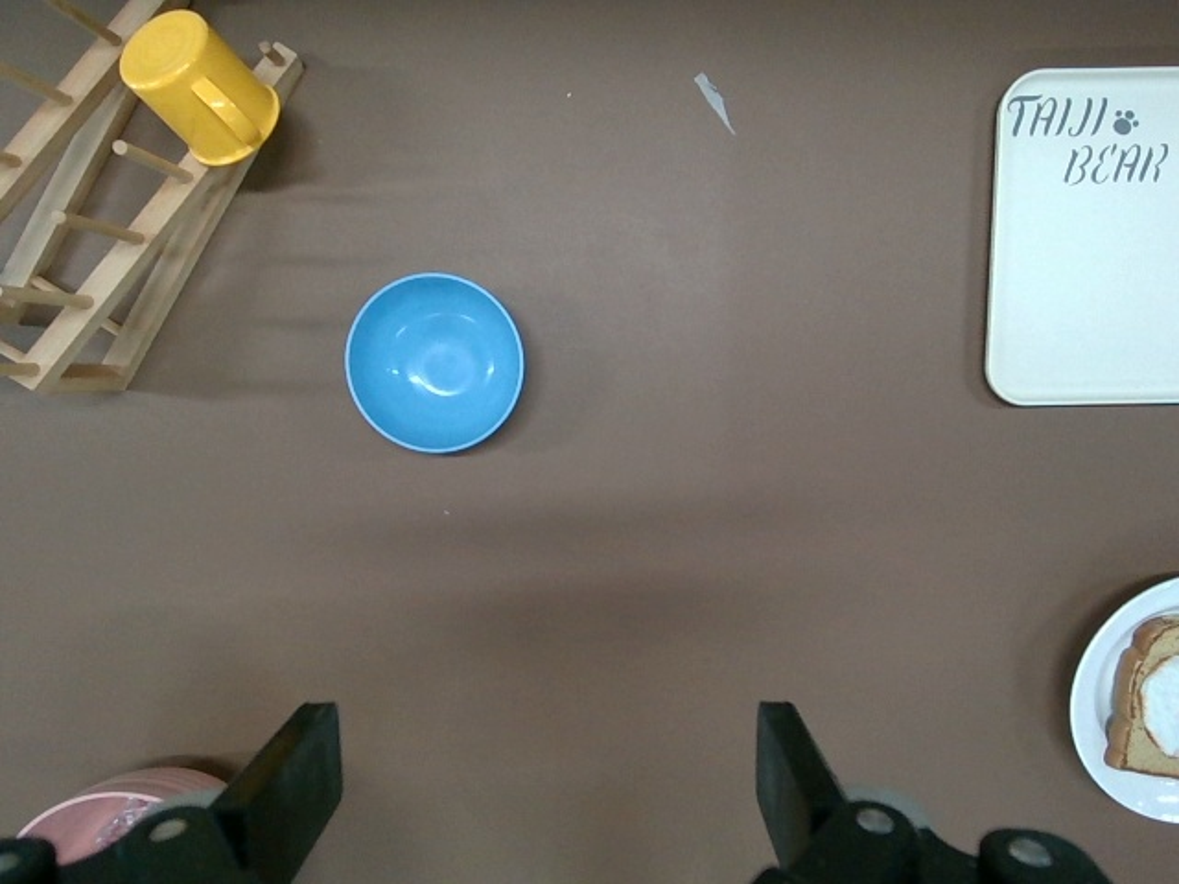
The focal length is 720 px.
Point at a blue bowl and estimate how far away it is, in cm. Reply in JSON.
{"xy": [437, 361], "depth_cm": 57.3}
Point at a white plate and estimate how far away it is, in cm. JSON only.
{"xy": [1093, 709], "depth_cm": 60.9}
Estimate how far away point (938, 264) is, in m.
0.579
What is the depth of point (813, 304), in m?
0.583
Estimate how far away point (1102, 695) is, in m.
0.612
